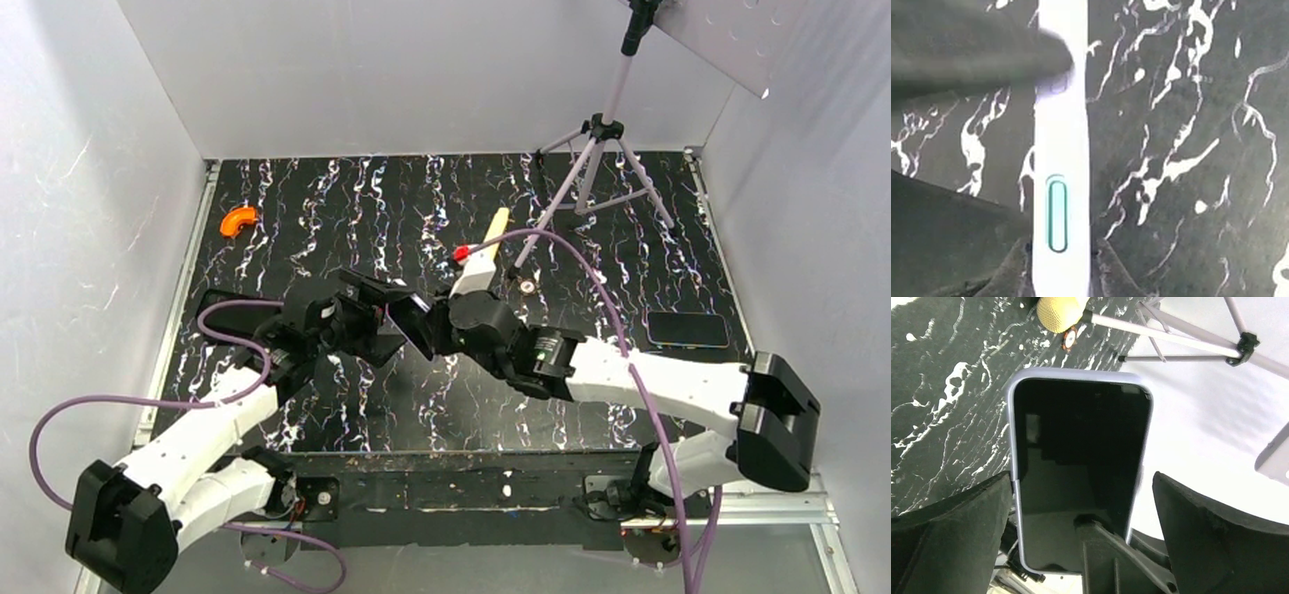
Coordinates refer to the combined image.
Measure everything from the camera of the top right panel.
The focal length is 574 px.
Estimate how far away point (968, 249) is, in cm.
20.1
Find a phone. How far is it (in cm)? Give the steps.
Position in the image: (1060, 115)
Opposite edges: (1033, 225), (1090, 226)
Apparent span = sqrt((1090 - 1033)**2 + (226 - 225)**2) = 57 px
True span ~ 1.2 cm
Depth = focal length * true span / apparent span = 574 * 1.2 / 57 = 12.1 cm
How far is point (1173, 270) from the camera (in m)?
0.32
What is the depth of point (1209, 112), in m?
0.33
